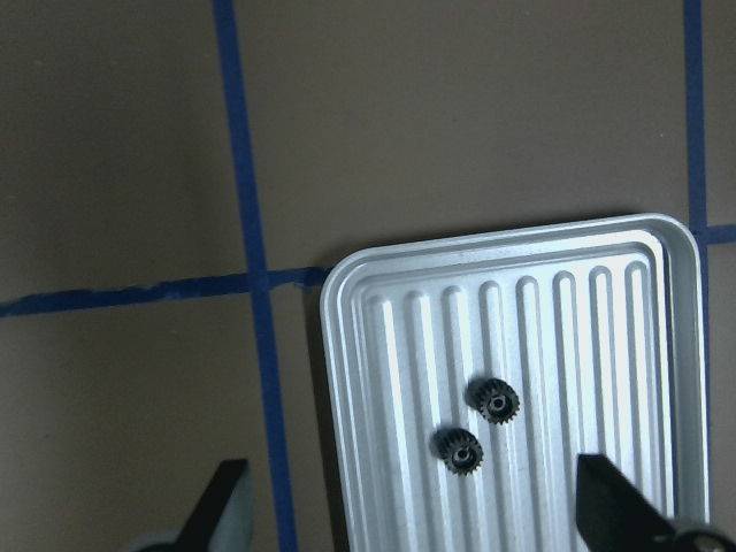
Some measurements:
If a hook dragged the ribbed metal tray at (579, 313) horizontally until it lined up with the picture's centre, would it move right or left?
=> left
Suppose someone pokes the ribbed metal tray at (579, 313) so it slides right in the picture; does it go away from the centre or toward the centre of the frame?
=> away from the centre
